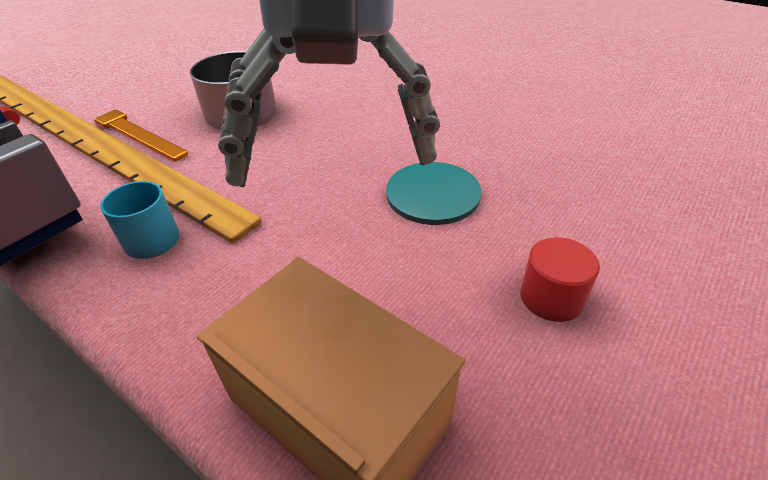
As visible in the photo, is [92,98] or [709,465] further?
[92,98]

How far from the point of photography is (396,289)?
0.472 metres

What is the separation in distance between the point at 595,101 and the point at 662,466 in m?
0.561

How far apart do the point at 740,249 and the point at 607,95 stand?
34.7 centimetres

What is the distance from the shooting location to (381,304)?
0.458 m

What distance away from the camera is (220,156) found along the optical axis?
25.72 inches

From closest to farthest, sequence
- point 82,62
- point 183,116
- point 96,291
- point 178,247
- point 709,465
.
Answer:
point 709,465, point 96,291, point 178,247, point 183,116, point 82,62

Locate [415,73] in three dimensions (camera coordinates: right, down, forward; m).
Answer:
(0.019, -0.101, 0.291)

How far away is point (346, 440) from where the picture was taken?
0.911 ft

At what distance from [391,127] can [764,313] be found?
485 mm

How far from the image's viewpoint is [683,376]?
395 millimetres

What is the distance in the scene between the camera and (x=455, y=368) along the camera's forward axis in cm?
31.0

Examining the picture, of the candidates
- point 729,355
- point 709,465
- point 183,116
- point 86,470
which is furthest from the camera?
point 86,470

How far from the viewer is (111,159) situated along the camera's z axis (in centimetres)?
63.7

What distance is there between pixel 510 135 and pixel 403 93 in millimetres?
411

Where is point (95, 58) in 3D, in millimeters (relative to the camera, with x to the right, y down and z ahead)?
(-550, -346, 912)

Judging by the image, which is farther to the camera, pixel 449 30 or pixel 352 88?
pixel 449 30

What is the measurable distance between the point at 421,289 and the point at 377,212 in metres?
0.127

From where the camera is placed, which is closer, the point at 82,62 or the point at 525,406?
the point at 525,406

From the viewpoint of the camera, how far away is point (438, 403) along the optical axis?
0.304m

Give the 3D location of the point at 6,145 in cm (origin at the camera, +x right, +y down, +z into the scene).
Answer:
(-35.2, -8.8, 44.5)

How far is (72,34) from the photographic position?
100.8 centimetres

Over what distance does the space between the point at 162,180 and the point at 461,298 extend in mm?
400
